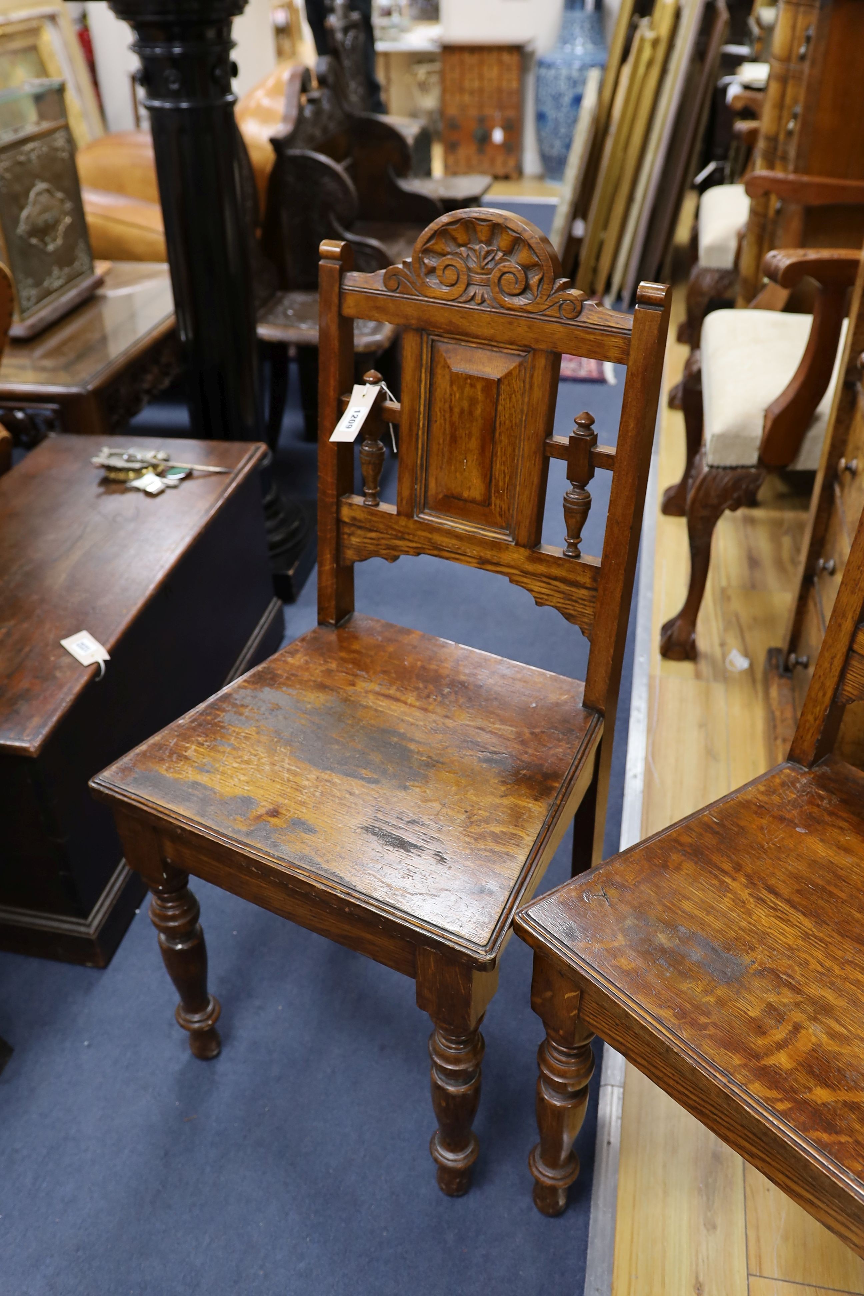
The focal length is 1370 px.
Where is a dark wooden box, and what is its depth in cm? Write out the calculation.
Location: (482, 109)
Opposite edges: (479, 46), (486, 171)
Size in pixels = √((486 - 479)² + (171 - 46)²) = 125 px
Real size ≈ 39.9 cm
Distance = focal length · real size / size in pixels = 1370 · 39.9 / 125 = 437.3 cm
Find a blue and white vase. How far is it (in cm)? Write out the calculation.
Location: (566, 84)
Opposite edges: (547, 179), (583, 11)
Size in pixels = √((583 - 547)² + (179 - 11)²) = 172 px
Real size ≈ 52.6 cm
Distance = focal length · real size / size in pixels = 1370 · 52.6 / 172 = 419.0 cm
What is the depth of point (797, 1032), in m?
0.915
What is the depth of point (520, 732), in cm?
115.3
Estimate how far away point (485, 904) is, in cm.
100.5
